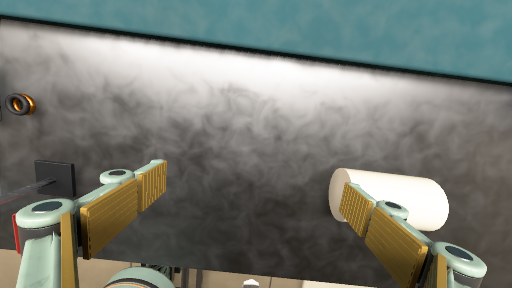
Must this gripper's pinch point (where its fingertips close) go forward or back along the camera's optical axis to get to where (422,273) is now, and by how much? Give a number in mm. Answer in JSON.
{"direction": "back", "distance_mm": 81}

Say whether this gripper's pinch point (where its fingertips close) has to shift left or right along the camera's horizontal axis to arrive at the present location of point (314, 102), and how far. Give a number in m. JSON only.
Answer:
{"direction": "right", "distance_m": 0.141}

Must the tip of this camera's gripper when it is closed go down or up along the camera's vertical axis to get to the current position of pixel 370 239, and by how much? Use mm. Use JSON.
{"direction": "down", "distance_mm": 30}

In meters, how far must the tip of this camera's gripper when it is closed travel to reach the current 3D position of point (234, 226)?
0.394

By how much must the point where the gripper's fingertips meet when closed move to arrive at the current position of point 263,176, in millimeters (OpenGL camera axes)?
(20, -42, -315)

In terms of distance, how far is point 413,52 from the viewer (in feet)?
1.364

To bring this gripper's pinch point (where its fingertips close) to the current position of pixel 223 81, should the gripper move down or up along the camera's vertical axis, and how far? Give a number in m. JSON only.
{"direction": "up", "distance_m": 0.189}

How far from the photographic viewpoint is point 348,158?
0.506 m

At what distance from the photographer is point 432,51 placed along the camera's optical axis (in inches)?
16.35

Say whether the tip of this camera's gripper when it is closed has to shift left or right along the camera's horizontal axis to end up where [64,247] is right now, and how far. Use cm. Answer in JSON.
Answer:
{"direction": "left", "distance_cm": 7.5}

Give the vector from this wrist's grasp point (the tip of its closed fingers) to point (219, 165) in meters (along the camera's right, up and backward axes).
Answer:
(-0.092, -0.013, -0.308)

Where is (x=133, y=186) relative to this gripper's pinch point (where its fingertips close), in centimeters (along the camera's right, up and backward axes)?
(-8.7, 1.2, 5.8)

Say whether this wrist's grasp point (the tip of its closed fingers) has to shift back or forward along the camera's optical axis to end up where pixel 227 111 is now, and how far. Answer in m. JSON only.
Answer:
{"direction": "forward", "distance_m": 0.281}

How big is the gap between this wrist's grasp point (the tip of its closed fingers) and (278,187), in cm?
33.4

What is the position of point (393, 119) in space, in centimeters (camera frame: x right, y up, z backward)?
(33.5, 6.0, -48.6)

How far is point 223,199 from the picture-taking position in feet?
1.734

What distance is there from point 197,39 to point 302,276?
0.673 metres

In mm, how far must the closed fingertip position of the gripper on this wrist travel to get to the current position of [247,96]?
315

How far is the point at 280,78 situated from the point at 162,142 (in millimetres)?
328

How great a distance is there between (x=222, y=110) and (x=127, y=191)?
0.361 meters
